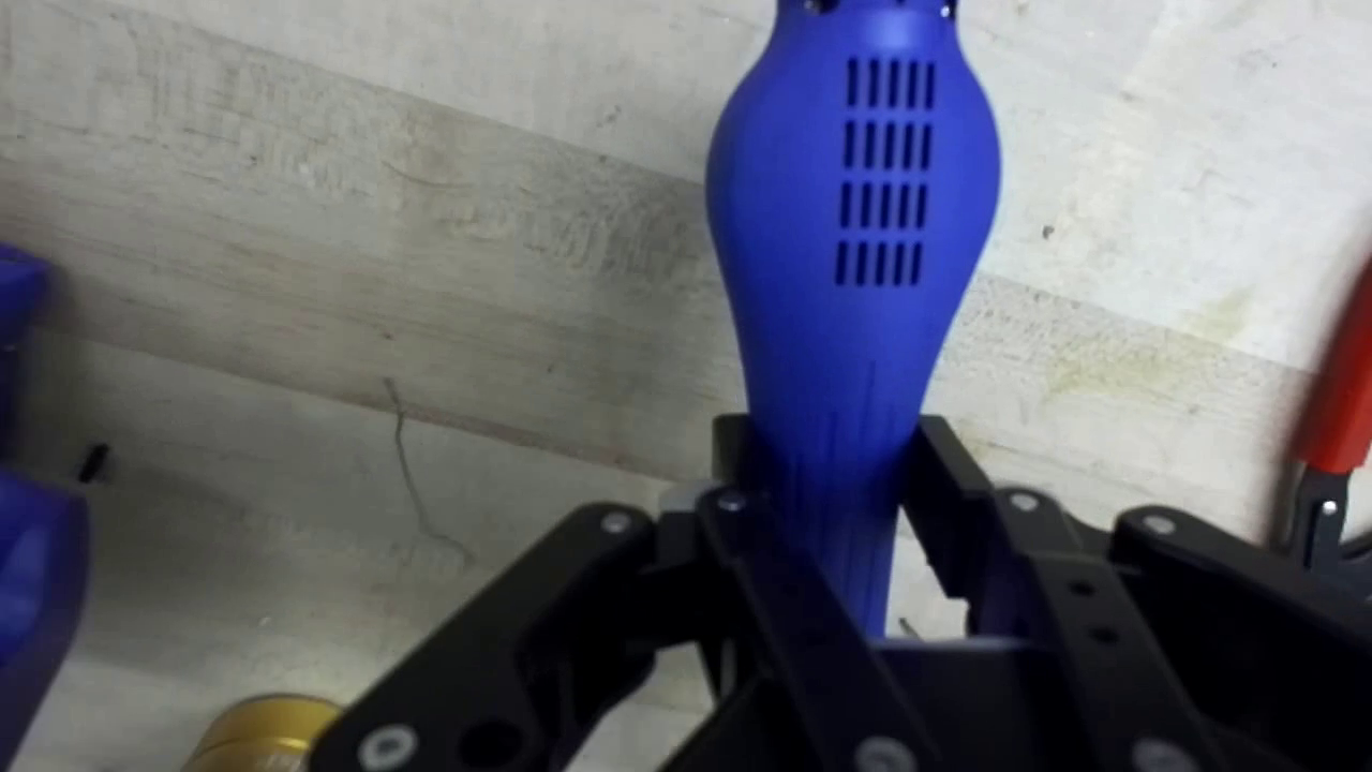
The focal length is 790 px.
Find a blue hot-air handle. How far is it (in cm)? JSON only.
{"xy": [854, 151], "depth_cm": 12.4}
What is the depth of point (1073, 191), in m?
0.224
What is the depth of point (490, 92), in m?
0.206
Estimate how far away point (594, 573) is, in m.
0.106
